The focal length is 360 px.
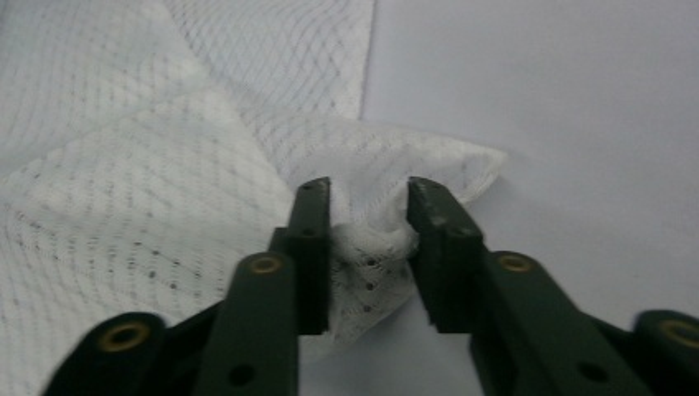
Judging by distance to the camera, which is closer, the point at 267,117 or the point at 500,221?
the point at 500,221

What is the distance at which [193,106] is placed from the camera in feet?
0.48

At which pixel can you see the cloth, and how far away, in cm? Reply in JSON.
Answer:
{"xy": [124, 205], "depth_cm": 12.7}

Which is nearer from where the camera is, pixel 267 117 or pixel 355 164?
pixel 355 164

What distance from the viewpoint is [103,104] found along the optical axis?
0.17m

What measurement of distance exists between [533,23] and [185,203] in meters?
0.14

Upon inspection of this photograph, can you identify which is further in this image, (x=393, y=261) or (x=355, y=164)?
(x=355, y=164)

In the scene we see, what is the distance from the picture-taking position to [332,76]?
14.3cm

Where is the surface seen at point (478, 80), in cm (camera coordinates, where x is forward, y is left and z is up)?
(12.6, -4.6, 4.2)

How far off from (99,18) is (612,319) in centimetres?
25.6

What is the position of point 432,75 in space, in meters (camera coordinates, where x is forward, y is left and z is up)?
(0.132, -0.031, 0.045)

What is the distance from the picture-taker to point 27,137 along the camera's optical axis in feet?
0.57

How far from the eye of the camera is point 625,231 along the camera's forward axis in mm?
99

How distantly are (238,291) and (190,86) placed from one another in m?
0.13

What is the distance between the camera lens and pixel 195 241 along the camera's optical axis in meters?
0.11

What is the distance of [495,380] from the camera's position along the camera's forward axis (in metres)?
0.06

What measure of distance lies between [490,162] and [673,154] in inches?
2.00

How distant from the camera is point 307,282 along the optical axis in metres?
0.07
